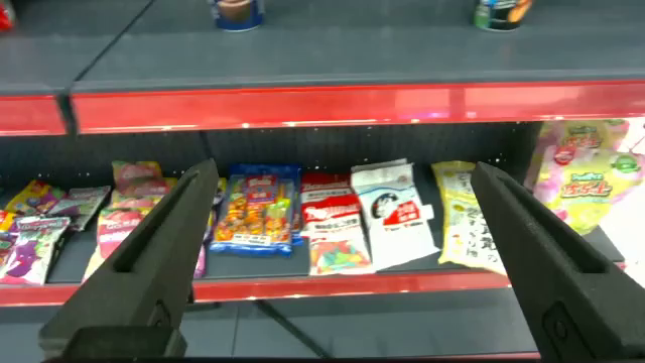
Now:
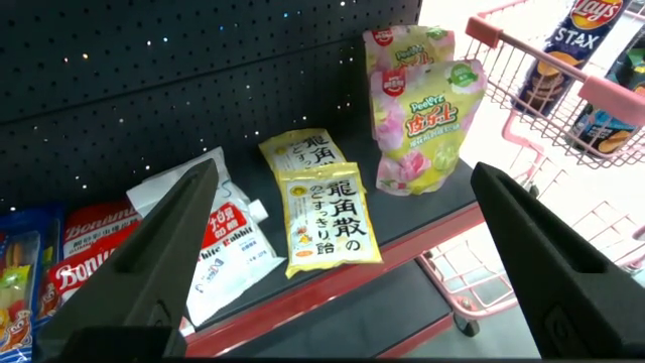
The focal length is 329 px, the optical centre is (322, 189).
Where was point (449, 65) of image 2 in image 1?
[617, 154]
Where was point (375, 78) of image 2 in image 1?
[550, 149]
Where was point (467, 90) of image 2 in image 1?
[626, 176]
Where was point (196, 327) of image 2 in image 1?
[376, 270]
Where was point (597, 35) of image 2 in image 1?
out of view
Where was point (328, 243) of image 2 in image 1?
[474, 250]
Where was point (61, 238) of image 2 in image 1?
[300, 188]
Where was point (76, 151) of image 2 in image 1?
[325, 138]
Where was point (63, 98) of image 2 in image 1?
hidden
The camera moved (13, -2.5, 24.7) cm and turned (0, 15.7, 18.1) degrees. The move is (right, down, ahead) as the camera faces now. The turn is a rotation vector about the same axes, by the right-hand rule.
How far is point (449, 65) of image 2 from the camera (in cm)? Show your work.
Match in image 1: (617, 154)
Lens distortion: small
With the camera's turn undone = (617, 154) rotated by (0, -15.7, -18.1) degrees = (465, 97)
Shift in y = 97 − 65 = 32 px
Pixels from centre = 97 − 189 = -92 px
Depth = (focal length × move down − pixels from centre × move ahead) / shift = (329 × (-2.5) − (-92) × 24.7) / 32 = (-822.5 − (-2272.4)) / 32 = 1449.9 / 32 = 45.3 cm
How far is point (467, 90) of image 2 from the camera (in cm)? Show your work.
Match in image 1: (626, 176)
Lens distortion: small
With the camera's turn undone = (626, 176) rotated by (0, -15.7, -18.1) degrees = (476, 113)
Shift in y = 113 − 90 = 23 px
Pixels from centre = 113 − 189 = -76 px
Depth = (focal length × move down − pixels from centre × move ahead) / shift = (329 × (-2.5) − (-76) × 24.7) / 23 = (-822.5 − (-1877.2)) / 23 = 1054.7 / 23 = 45.9 cm
